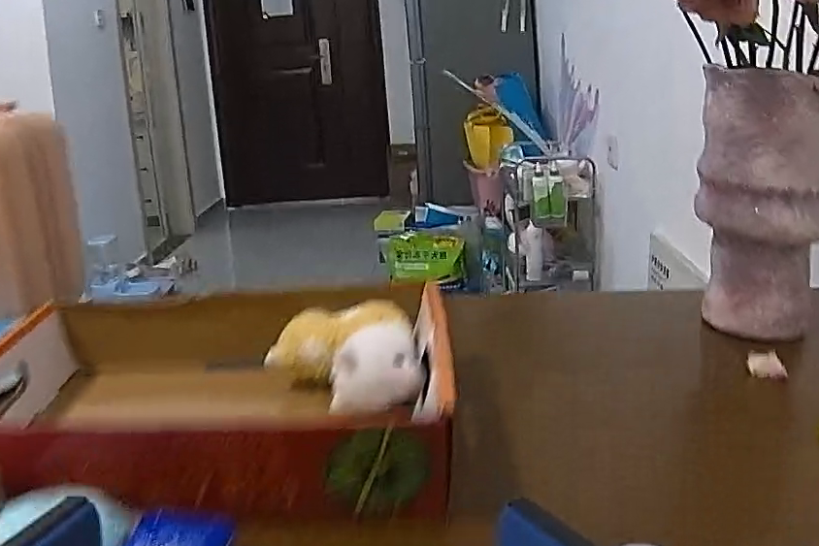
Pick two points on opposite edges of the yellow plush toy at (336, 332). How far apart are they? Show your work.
Real span ≈ 9.1 cm
Opposite edges: (283, 369), (383, 300)
Span in the image = sqrt((383 - 283)^2 + (369 - 300)^2) = 121 px
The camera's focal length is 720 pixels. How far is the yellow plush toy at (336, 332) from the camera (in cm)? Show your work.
Depth = focal length * real span / span in the image = 720 * 9.1 / 121 = 54.1 cm
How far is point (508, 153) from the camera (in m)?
2.296
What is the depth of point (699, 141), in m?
1.163
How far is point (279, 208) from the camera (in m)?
4.883
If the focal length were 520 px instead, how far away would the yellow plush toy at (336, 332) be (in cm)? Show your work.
Depth = focal length * real span / span in the image = 520 * 9.1 / 121 = 39.1 cm
